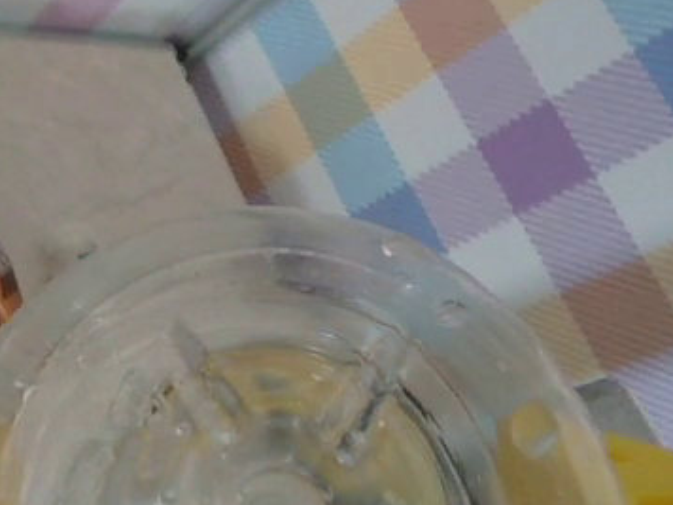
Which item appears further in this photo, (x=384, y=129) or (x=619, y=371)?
(x=384, y=129)

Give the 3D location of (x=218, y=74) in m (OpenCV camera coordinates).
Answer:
(-0.154, -0.232, 0.943)

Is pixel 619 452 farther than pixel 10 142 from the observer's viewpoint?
No

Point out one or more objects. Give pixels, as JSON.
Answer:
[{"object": "clear plastic container", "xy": [278, 475]}]

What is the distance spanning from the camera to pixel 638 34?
0.709 metres

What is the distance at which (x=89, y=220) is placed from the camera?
66.1 cm

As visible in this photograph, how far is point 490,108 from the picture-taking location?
2.581 feet

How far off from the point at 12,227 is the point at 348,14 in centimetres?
45.7

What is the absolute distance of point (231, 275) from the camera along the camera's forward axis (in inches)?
3.08

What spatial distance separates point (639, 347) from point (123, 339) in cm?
75.7

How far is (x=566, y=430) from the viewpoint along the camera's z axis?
0.249 feet

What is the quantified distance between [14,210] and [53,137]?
0.101 meters

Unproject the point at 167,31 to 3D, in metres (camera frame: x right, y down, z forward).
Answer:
(-0.210, -0.275, 0.888)

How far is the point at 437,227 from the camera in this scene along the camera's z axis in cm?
83.6

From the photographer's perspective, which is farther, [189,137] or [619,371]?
[189,137]

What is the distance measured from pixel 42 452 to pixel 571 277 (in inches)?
29.72

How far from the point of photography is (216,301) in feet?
0.255

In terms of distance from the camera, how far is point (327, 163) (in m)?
0.889
